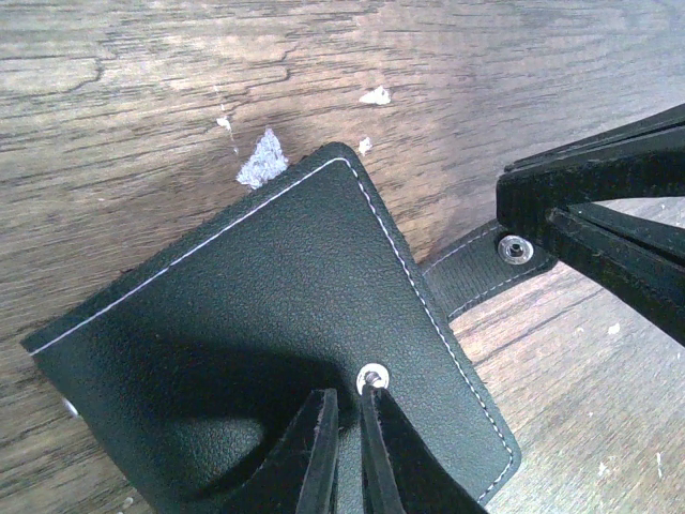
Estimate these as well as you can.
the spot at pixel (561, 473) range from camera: 165 millimeters
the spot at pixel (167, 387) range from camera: 81 millimeters
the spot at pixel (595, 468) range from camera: 176 millimeters
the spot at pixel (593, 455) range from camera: 176 millimeters
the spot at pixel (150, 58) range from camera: 96 millimeters
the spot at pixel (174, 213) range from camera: 98 millimeters
